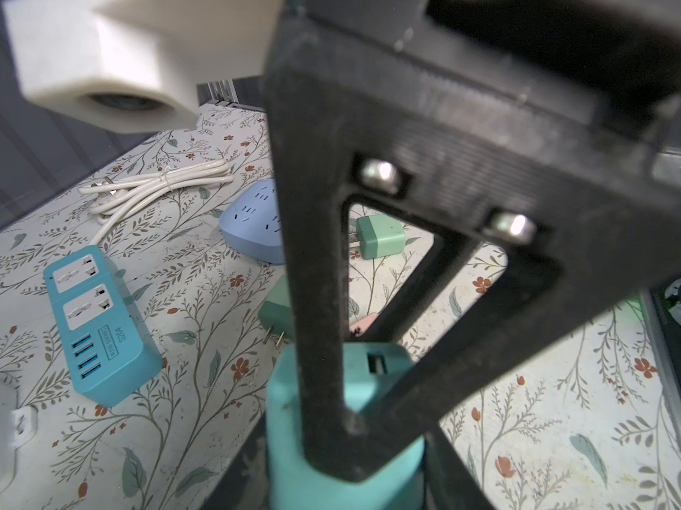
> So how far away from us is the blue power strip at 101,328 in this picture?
9.5 inches
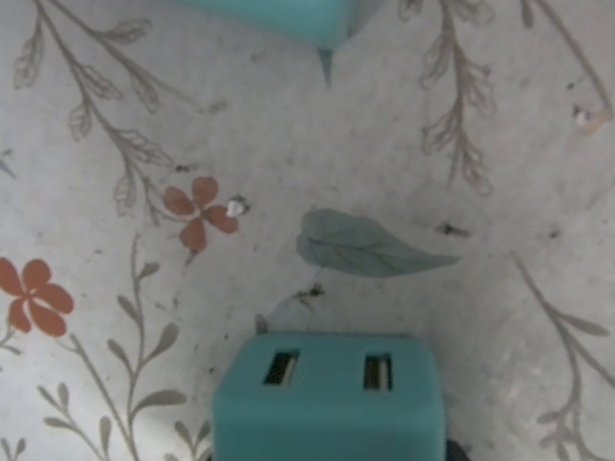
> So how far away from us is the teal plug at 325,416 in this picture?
2.8 inches
